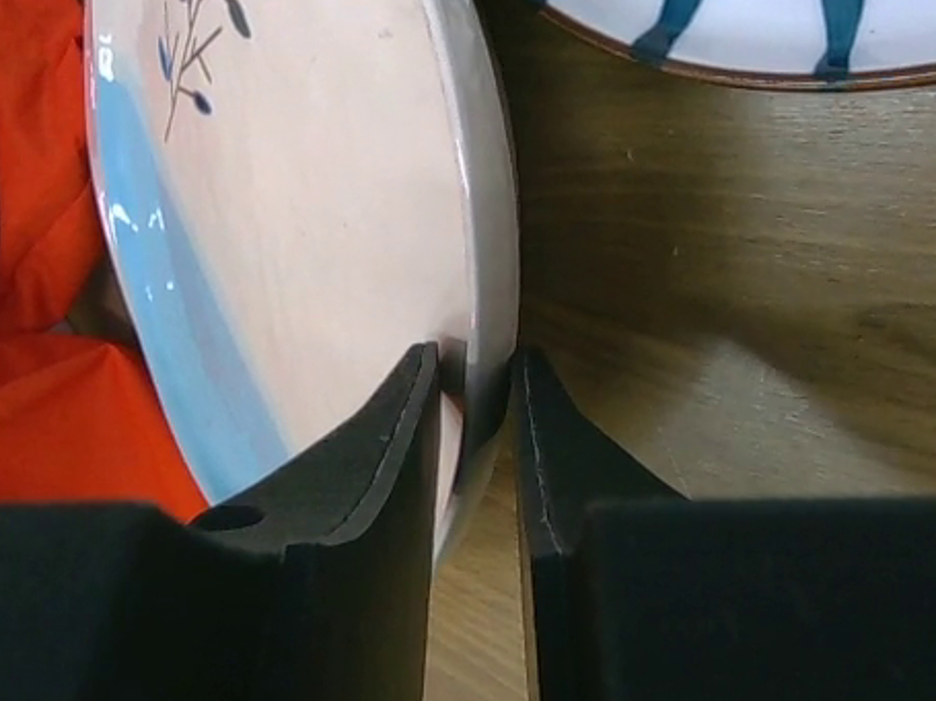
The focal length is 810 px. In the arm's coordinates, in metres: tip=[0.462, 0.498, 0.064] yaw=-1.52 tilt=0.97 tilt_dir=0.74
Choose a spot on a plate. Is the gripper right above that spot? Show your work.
Plate: at (301, 130)
Going straight down, the gripper lands at: (598, 324)
Offset right in the picture ~ -0.076 m
Offset up in the picture ~ 0.042 m
Picture right, in the arm's axes = (cos(yaw), sin(yaw)) = (cos(-1.52), sin(-1.52)) = (0.051, -0.999)
Picture up, in the arm's axes = (-sin(yaw), cos(yaw)) = (0.999, 0.051)
Move = offset right * picture right + offset up * picture up = -0.076 * (0.051, -0.999) + 0.042 * (0.999, 0.051) = (0.038, 0.078) m
New position = tip + move = (0.462, 0.498) + (0.038, 0.078) = (0.500, 0.576) m
Length of the move = sqrt(0.038**2 + 0.078**2) = 0.087 m
Lined up (within 0.02 m)? 0.087 >= 0.02, so no
